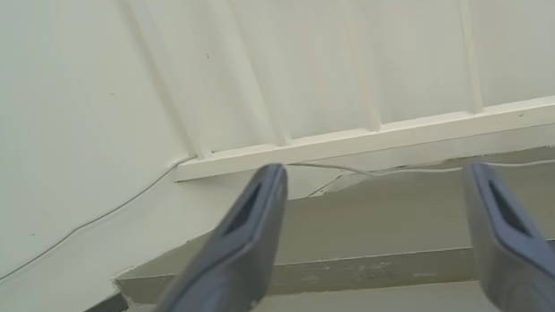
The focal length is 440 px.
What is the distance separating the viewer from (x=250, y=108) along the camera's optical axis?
101.1 cm

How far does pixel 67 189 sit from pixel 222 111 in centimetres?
32.5

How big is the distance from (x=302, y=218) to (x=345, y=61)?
1.189 feet

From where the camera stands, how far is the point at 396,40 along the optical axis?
0.907 m

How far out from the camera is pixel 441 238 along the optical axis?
72.9cm

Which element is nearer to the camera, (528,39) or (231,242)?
(231,242)

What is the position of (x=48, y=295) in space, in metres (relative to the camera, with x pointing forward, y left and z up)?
(0.949, 0.437, -0.271)

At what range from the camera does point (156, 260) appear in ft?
3.282

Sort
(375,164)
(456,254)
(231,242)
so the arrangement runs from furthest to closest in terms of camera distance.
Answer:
1. (375,164)
2. (456,254)
3. (231,242)

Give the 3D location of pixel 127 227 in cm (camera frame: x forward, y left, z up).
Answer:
(97.4, 30.0, -14.5)

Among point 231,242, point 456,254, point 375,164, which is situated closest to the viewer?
point 231,242

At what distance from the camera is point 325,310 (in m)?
0.783

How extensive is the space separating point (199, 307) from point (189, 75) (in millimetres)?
901

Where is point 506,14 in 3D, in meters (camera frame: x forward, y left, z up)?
(0.809, -0.458, 0.284)

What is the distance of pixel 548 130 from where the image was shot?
0.839 m

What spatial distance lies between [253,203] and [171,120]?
0.884 meters

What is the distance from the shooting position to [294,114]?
3.494 ft

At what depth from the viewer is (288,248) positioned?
2.856 ft

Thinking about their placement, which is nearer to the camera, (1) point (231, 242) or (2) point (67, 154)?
(1) point (231, 242)

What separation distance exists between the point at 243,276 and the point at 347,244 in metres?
0.754

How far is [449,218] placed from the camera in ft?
2.528

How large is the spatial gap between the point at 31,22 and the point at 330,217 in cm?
64.5
